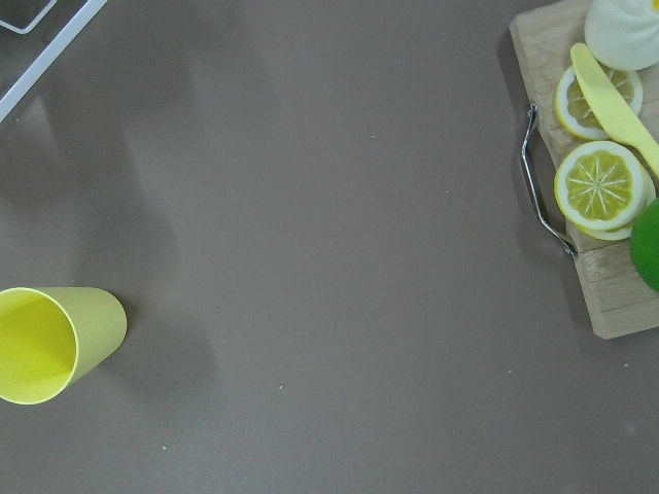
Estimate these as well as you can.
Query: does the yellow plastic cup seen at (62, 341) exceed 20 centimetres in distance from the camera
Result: yes
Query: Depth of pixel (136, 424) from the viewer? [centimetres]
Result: It's 38.9 centimetres away.
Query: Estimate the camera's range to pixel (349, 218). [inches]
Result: 14.5 inches, roughly.
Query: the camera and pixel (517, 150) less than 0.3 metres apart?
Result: no
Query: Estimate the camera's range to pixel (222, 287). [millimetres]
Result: Somewhere near 379 millimetres.
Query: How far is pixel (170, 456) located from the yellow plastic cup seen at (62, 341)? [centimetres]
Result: Straight line: 12.6 centimetres.
